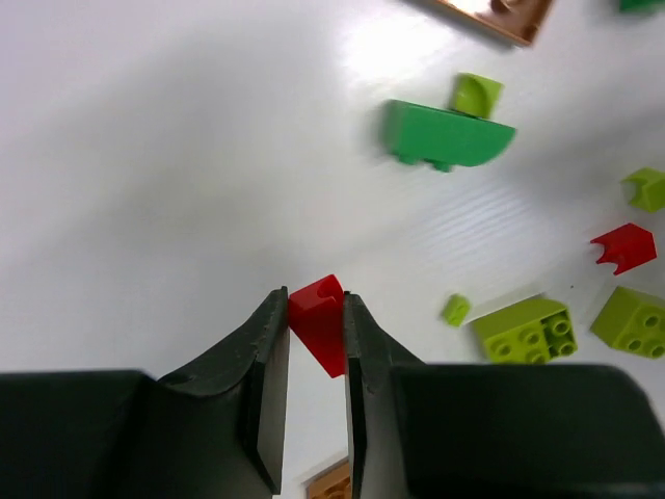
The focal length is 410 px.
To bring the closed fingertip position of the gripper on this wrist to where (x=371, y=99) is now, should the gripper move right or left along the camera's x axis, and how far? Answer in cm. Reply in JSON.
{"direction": "right", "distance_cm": 2.3}

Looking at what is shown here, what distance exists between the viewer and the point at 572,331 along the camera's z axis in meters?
0.221

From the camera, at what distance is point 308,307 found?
139 mm

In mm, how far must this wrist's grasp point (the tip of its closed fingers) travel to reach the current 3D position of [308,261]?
67

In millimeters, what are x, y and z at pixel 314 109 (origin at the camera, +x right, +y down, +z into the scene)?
(-10, -64, 185)

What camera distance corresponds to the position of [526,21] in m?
0.169

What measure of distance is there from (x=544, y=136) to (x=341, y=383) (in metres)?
0.175

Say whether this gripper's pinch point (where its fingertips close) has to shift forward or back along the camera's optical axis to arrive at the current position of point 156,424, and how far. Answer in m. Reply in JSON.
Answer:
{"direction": "back", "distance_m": 0.106}

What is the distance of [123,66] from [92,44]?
0.014 meters

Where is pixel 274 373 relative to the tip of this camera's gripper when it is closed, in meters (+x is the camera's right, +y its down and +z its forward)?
(-0.008, 0.012, -0.050)

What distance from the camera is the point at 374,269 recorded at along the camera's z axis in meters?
0.219

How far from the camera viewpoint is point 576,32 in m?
0.179

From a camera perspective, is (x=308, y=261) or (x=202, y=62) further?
(x=308, y=261)

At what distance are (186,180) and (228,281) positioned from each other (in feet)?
0.185

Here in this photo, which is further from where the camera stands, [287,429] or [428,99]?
[287,429]

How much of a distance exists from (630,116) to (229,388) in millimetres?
224

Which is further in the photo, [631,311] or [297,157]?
[631,311]

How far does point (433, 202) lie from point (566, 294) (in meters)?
0.101

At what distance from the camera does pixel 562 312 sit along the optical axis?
8.62 inches

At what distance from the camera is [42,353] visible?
226 millimetres

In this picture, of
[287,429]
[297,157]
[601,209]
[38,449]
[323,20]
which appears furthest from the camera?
[287,429]

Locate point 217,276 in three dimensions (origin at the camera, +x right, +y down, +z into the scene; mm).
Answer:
(-63, 14, 214)

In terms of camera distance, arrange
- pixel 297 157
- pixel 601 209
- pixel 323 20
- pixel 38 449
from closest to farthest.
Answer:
pixel 38 449 → pixel 323 20 → pixel 297 157 → pixel 601 209

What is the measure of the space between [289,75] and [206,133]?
4.6 centimetres

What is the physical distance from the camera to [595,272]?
0.751 feet

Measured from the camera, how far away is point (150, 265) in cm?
21.0

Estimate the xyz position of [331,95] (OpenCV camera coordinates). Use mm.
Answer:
(-2, -70, 183)
